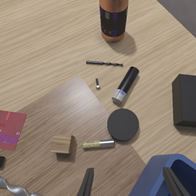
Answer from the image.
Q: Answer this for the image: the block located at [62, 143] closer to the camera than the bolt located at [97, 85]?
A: Yes
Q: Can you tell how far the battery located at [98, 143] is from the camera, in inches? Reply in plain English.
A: Looking through the camera, the battery located at [98, 143] is about 8.7 in away.
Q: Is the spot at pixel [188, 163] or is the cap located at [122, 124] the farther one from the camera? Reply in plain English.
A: Between the cap located at [122, 124] and the spot at pixel [188, 163], the one that lies farther from the camera is the cap located at [122, 124].
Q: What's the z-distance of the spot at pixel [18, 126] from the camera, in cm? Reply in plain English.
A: The camera sees the spot at pixel [18, 126] at a depth of 25.0 cm.
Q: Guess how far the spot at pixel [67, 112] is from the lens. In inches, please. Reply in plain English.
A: Relative to the camera, the spot at pixel [67, 112] sits at a depth of 10.0 in.
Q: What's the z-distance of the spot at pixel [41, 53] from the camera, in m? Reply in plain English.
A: Relative to the camera, the spot at pixel [41, 53] sits at a depth of 0.298 m.
